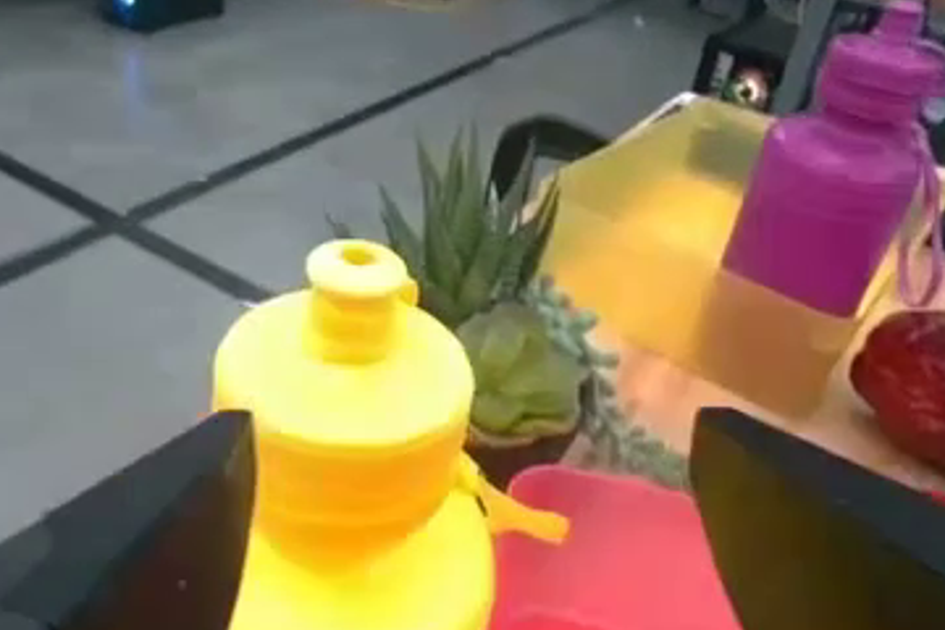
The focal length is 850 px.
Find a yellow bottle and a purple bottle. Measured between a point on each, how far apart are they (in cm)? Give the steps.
Yellow bottle: at (345, 368), depth ~ 14.5 cm
Purple bottle: at (841, 171), depth ~ 38.6 cm
Difference in the image plane ~ 21.7 cm
Depth difference = 38.6 - 14.5 = 24.1 cm
Straight-line distance = sqrt(difference in the image plane**2 + depth difference**2) = sqrt(21.7**2 + 24.1**2) = 32.4 cm
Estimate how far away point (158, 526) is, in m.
0.073
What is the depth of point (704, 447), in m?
0.105
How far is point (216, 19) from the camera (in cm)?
369.8
